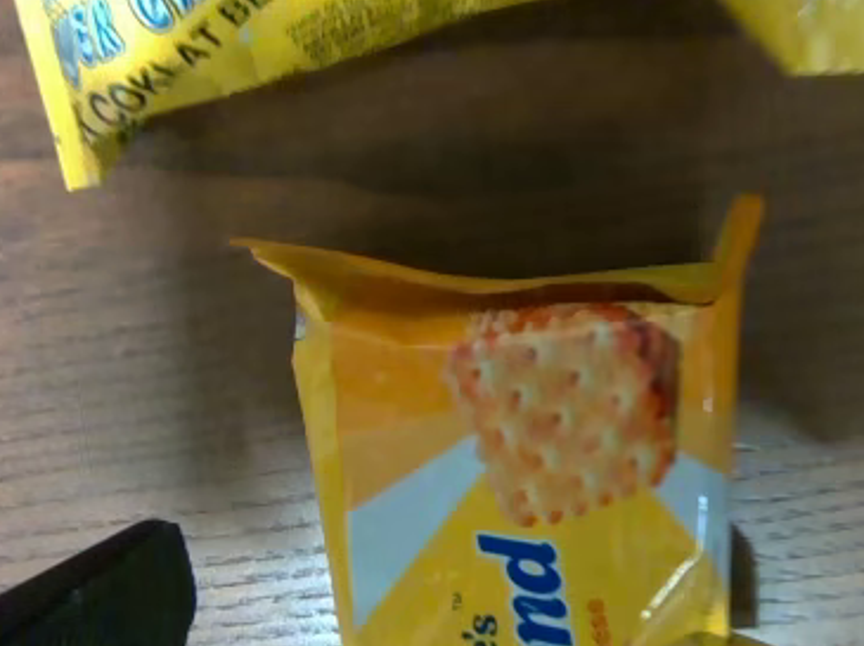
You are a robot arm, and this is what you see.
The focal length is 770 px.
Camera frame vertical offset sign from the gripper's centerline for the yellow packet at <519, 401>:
Up
